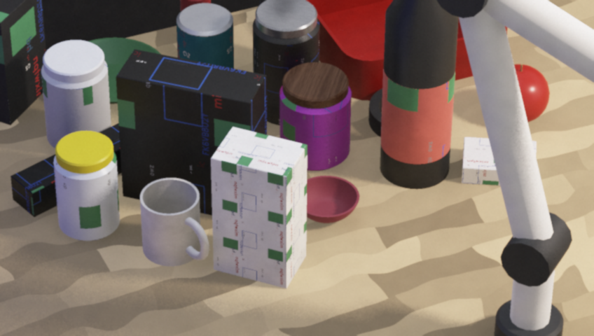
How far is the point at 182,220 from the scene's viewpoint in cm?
251.9

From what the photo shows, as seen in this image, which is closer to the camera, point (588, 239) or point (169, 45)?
point (588, 239)

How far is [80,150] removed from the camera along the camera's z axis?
2.539 metres

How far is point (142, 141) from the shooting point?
2595 mm

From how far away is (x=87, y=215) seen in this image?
8.406 feet

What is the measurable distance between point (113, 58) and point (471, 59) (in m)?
0.768

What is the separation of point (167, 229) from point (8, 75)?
14.03 inches

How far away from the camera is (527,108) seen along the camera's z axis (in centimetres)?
274.0

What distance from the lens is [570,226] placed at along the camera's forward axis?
262.0cm

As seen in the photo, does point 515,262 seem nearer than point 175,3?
Yes

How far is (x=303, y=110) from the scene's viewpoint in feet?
8.675

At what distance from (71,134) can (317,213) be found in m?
0.319

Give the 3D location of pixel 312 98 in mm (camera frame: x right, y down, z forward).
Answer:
(19, -86, 2635)

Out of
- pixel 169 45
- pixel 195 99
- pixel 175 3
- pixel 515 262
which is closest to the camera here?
pixel 515 262

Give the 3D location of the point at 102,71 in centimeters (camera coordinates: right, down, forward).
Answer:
(-24.3, -12.1, 267.8)

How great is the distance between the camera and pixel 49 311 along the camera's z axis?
249.4 centimetres

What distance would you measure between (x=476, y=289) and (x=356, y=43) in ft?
1.704
